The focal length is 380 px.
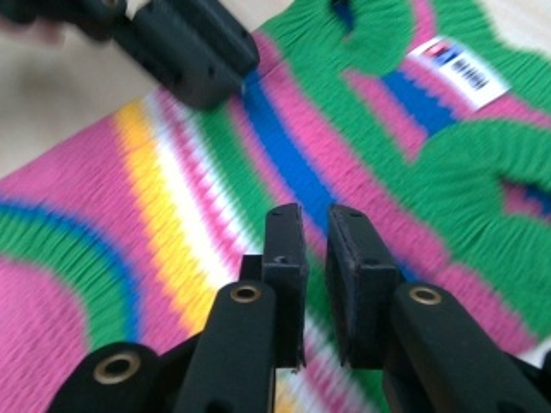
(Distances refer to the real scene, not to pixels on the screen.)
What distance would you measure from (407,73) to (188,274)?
0.112 metres

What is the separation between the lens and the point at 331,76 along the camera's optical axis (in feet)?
0.480

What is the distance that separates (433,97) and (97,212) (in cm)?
13.6

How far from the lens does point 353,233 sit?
0.082 metres

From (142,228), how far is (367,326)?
98 mm

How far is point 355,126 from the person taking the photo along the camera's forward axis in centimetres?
13.6

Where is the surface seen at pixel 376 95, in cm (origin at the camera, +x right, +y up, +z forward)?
(3.8, 4.2, 14.1)

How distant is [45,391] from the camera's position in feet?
0.405

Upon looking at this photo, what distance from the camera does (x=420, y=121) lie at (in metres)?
0.135

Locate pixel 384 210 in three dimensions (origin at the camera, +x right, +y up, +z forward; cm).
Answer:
(3.6, -0.1, 12.2)

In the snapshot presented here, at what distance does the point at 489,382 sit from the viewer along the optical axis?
0.048 metres

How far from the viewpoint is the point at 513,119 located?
0.413ft

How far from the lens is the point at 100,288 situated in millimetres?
134

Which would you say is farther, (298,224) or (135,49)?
(135,49)

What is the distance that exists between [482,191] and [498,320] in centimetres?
4.0

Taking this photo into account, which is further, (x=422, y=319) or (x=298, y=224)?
(x=298, y=224)

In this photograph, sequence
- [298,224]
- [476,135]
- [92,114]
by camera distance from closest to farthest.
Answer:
[298,224]
[476,135]
[92,114]

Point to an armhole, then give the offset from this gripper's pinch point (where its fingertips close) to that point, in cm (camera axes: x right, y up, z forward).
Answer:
[543, 197], offset (7.3, 0.9, 0.1)
